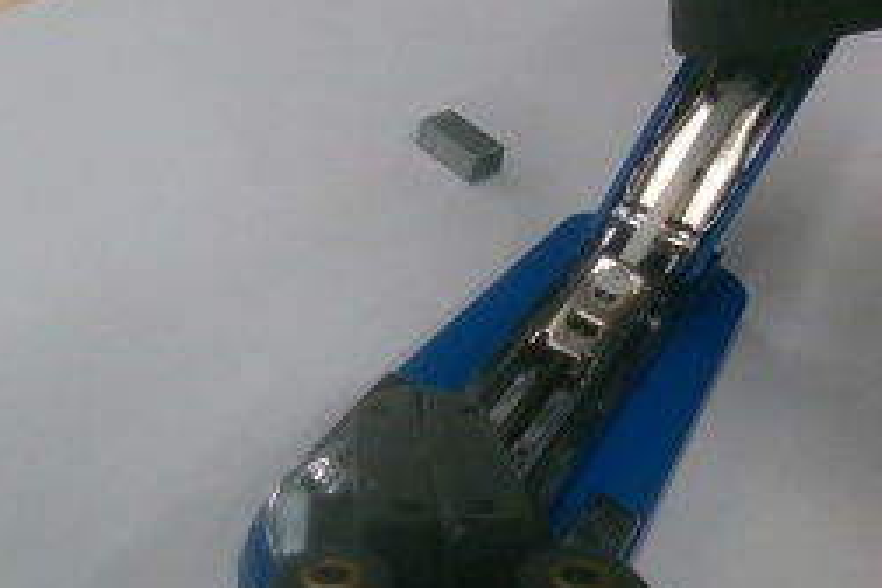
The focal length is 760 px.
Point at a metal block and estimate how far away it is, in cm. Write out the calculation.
Position in the image: (460, 145)
Opposite edges: (423, 121), (496, 169)
Span in pixels = sqrt((496 - 423)^2 + (169 - 121)^2) = 87 px
Physical span ≈ 2.6 cm
Distance = focal length * physical span / span in pixels = 760 * 2.6 / 87 = 22.7 cm
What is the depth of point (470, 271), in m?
0.194
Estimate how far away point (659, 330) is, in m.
0.156
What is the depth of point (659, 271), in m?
0.154
